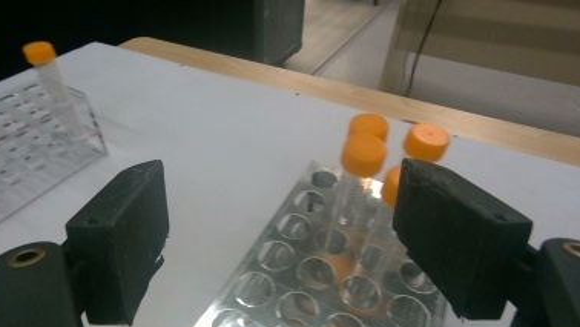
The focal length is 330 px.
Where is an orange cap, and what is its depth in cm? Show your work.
Location: (364, 149)
Edge pixels: (356, 175), (369, 136)
Apparent span = √((369 − 356)² + (175 − 136)²) = 41 px
True span ≈ 2.1 cm
Distance from the camera = focal length × true span / apparent span = 330 × 2.1 / 41 = 16.9 cm
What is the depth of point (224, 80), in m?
0.488
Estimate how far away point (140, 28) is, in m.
1.219
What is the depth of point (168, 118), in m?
0.415
